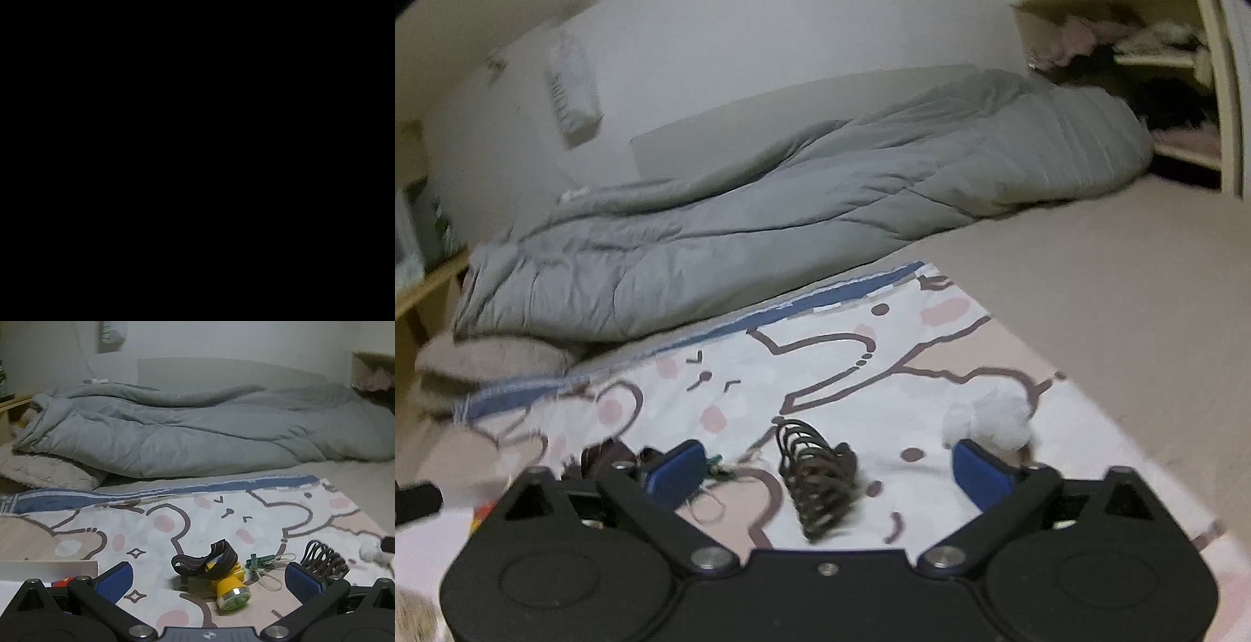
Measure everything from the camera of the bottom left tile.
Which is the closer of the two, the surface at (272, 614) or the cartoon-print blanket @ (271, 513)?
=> The surface at (272, 614).
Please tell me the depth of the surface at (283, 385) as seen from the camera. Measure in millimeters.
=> Approximately 1238 millimeters.
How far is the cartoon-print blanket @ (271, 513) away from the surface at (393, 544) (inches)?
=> Approximately 13.6 inches.
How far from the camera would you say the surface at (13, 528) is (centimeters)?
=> Approximately 43.0 centimeters.
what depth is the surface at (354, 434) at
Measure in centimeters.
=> Approximately 87.7 centimeters.
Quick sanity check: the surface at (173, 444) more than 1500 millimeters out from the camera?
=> No.
